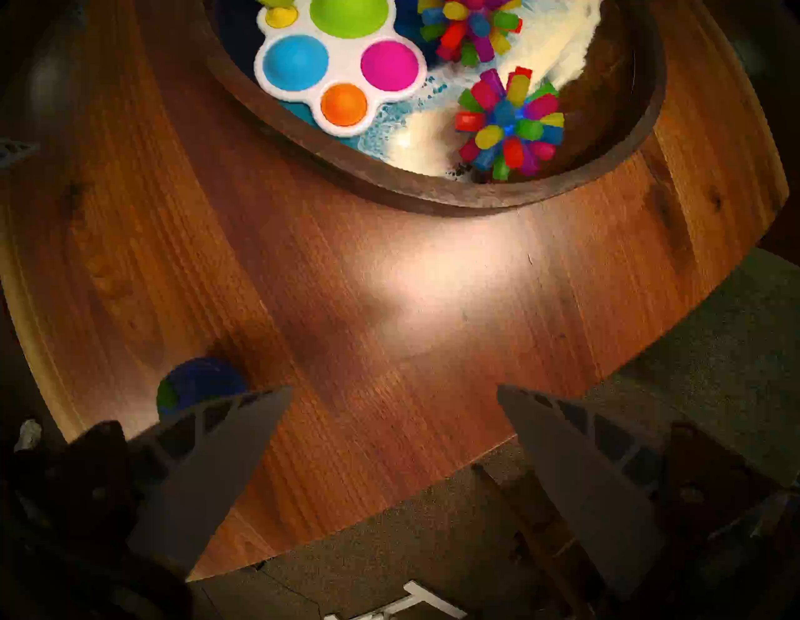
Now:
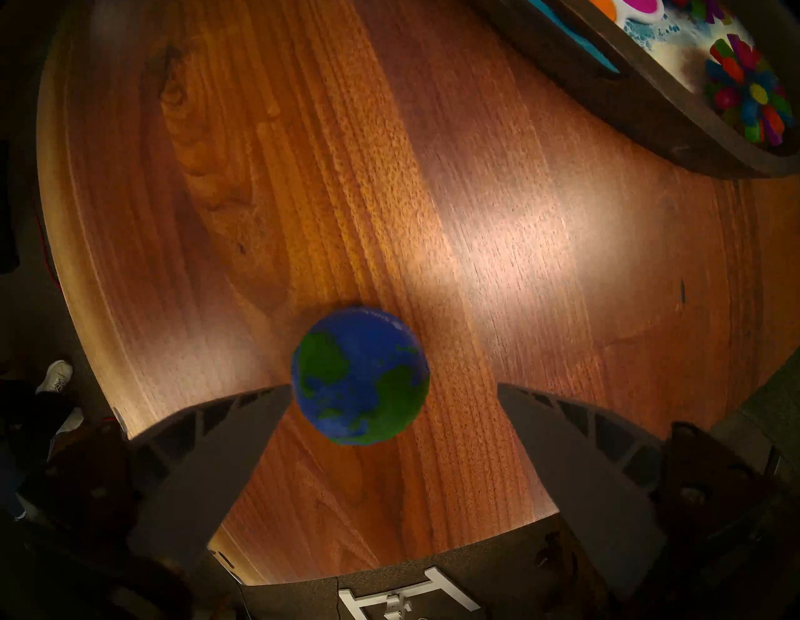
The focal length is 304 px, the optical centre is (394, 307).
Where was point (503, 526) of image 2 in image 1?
[362, 513]
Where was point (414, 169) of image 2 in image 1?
[232, 258]
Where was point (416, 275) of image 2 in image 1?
[245, 329]
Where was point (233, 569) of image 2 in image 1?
hidden
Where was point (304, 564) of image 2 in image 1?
[220, 557]
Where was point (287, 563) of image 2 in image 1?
[207, 558]
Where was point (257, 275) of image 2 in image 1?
[143, 342]
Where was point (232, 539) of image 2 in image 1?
hidden
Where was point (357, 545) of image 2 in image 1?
[252, 537]
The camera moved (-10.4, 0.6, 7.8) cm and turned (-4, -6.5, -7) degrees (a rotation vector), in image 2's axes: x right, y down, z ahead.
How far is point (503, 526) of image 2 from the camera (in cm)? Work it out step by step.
Match in image 1: (362, 513)
Lens distortion: too large to triangulate
Estimated depth ≈ 20.8 cm
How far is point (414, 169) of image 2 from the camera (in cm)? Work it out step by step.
Match in image 1: (232, 258)
Lens distortion: small
Without the rotation = (232, 258) rotated by (4, 6.5, 7) degrees = (280, 222)
Parallax in x = 280 − 414 = -134 px
Pixels from centre = 280 − 394 = -114 px
Depth = (focal length × move right − pixels from centre × move ahead) / parallax = (304 × (-10.4) − (-114) × 7.8) / (-134) = (-3161.6 − (-889.2)) / (-134) = -2272.4 / (-134) = 17.0 cm
